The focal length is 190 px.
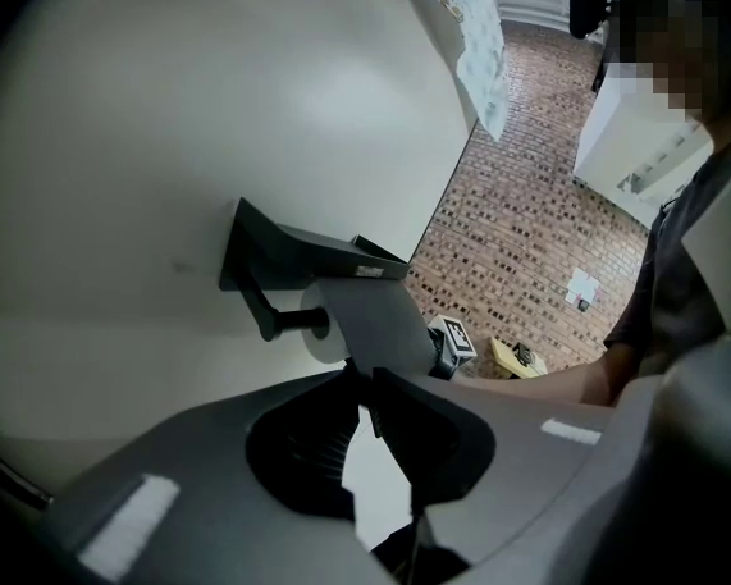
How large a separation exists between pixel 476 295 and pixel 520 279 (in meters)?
0.51

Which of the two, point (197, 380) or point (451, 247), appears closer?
point (197, 380)

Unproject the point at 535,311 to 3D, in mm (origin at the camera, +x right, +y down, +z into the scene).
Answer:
(1800, 236, 1657)

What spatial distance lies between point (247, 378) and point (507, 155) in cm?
300.3

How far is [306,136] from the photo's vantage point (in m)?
0.15

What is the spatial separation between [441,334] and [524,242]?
224.3 cm

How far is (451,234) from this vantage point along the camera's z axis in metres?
2.14

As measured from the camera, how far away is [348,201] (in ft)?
0.77

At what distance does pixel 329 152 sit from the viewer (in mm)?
176

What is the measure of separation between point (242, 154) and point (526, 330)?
2480 millimetres

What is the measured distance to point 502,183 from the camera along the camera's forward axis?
1769 millimetres

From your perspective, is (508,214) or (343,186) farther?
(508,214)

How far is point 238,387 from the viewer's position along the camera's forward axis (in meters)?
0.26

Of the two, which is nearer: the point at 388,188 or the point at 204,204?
the point at 204,204

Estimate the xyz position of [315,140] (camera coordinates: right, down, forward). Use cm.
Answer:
(-5.1, -15.3, 15.8)

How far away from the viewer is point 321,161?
17.7cm

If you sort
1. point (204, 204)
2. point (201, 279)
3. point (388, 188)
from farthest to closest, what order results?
point (388, 188), point (201, 279), point (204, 204)

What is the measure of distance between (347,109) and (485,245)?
2257 mm

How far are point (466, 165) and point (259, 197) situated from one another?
2772 millimetres

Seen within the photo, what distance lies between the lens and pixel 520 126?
154.5 centimetres

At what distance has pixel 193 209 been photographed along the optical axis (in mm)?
118

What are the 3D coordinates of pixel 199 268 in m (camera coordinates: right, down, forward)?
(-0.154, -0.020, 0.145)

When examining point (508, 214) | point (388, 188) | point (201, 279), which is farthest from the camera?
point (508, 214)
